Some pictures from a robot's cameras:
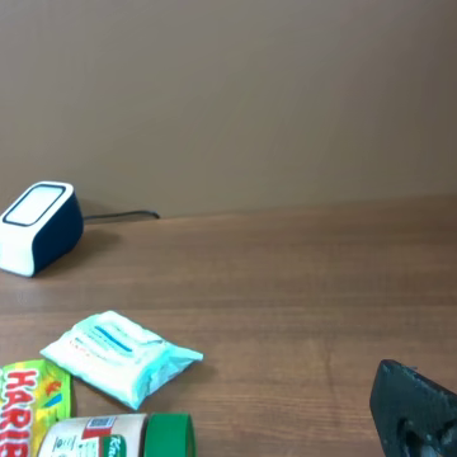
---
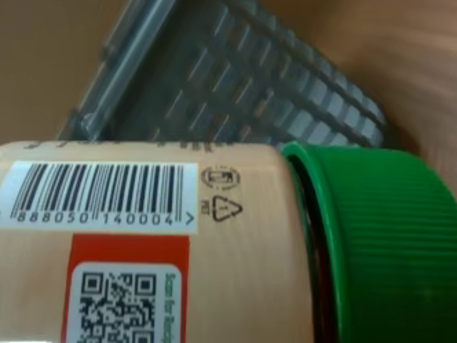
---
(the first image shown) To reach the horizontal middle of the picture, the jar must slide right.
